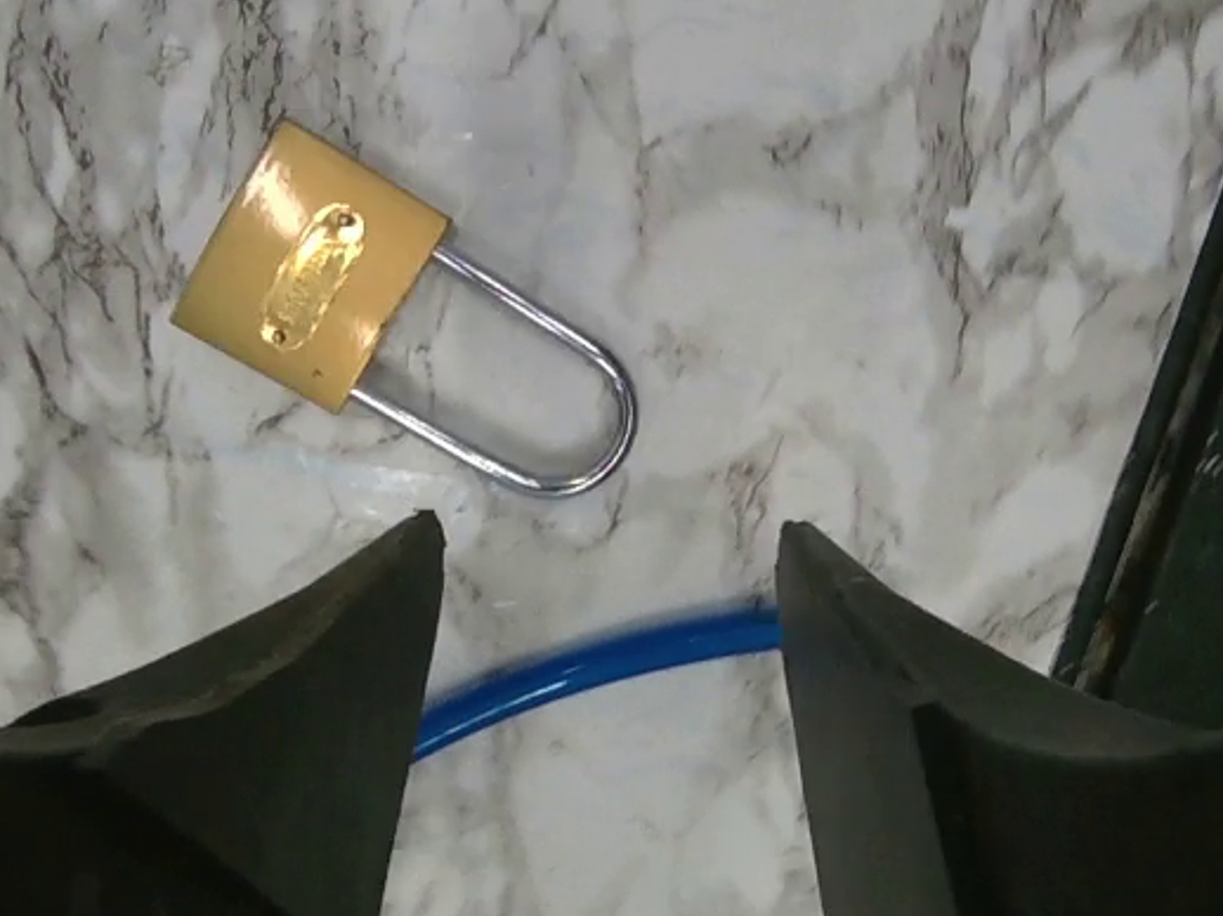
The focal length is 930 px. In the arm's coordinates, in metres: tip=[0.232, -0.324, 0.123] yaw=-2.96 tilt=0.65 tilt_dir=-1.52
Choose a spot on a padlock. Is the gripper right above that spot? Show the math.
Padlock: pixel (308, 263)
Where the gripper would land: (585, 406)
Gap right in the image ≈ -0.066 m
Gap up in the image ≈ 0.040 m
Image right, in the arm's axes = (cos(yaw), sin(yaw)) = (cos(-2.96), sin(-2.96)) = (-0.984, -0.181)
Image up, in the arm's axes = (-sin(yaw), cos(yaw)) = (0.181, -0.984)
Move = gap right · image right + gap up · image up = -0.066 · (-0.984, -0.181) + 0.040 · (0.181, -0.984) = (0.072, -0.027) m
Target = tip + move = (0.232, -0.324) + (0.072, -0.027) = (0.304, -0.351) m
Distance to move = √(0.072² + (-0.027)²) = 0.077 m
Lined up (within 0.02 m)? 0.077 ≥ 0.02, so no
